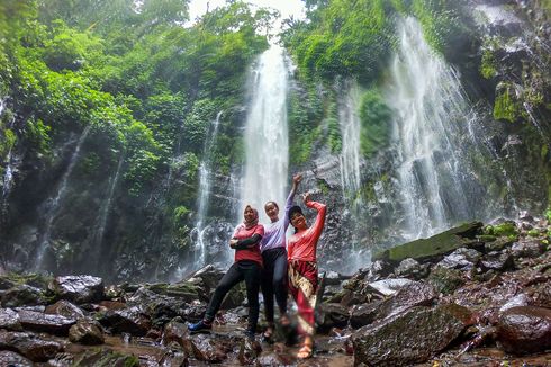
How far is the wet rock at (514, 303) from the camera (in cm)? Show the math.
Edges: (499, 308), (530, 299)
Actual size ≈ 34.2 cm
Apparent size = √((530 - 499)² + (308 - 299)²) = 32 px
Focal length ≈ 420 px
Distance from the camera = focal length × actual size / apparent size = 420 × 34.2 / 32 = 448.9 cm
